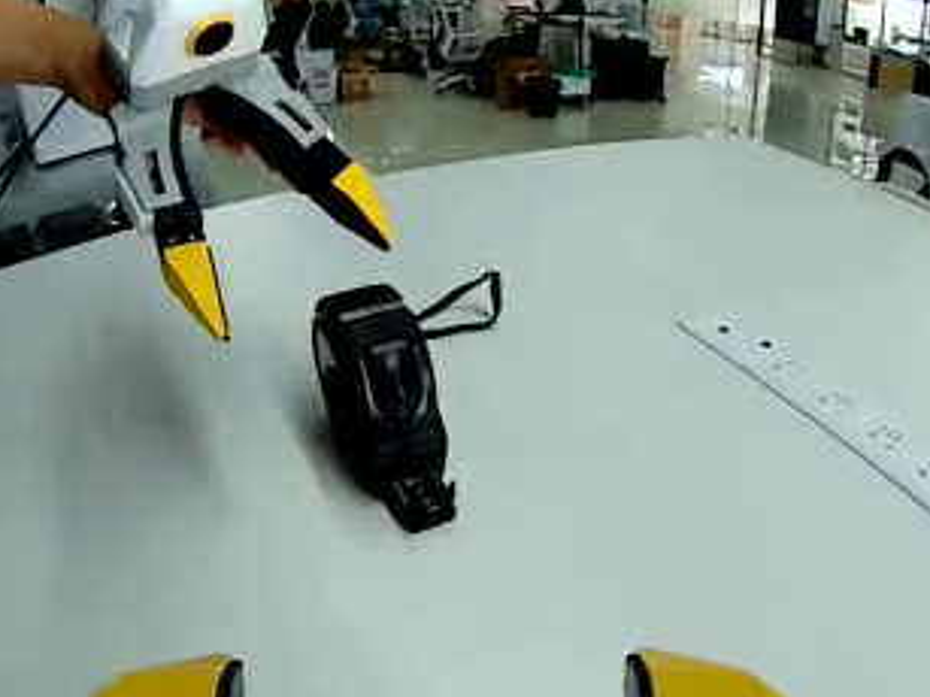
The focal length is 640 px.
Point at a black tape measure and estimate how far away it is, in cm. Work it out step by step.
Position in the image: (371, 343)
Opposite edges: (405, 301), (405, 525)
Span in pixels = 525 - 301 = 224 px
Physical span ≈ 10.4 cm
Distance from the camera = focal length × physical span / span in pixels = 640 × 10.4 / 224 = 29.7 cm
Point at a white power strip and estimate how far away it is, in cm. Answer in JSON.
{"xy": [846, 413], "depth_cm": 34.5}
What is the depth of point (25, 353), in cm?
43.5
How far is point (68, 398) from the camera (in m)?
0.384
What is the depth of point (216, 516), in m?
0.296
